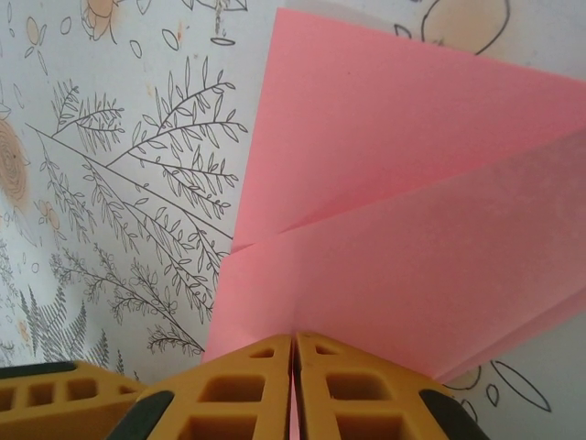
What depth would a depth sensor at the camera report for the surface at (x=319, y=239)?
Options: 0.02 m | 0.01 m | 0.08 m | 0.04 m
0.08 m
Compute the depth of the surface at (x=54, y=250) in camera coordinates.
Options: 0.09 m | 0.17 m | 0.33 m
0.17 m
Please identify which of the surface at (x=18, y=70) and the surface at (x=92, y=426) is nearest the camera.
Options: the surface at (x=92, y=426) | the surface at (x=18, y=70)
the surface at (x=92, y=426)
What's the range from the camera to the surface at (x=549, y=171)?
Options: 0.05 m | 0.03 m
0.05 m
does the surface at (x=138, y=218) sit closer to the lens than the surface at (x=92, y=358) does
Options: Yes | No
Yes
Now find how far the surface at (x=138, y=218) is from the surface at (x=319, y=239).
Options: 0.05 m | 0.07 m
0.07 m
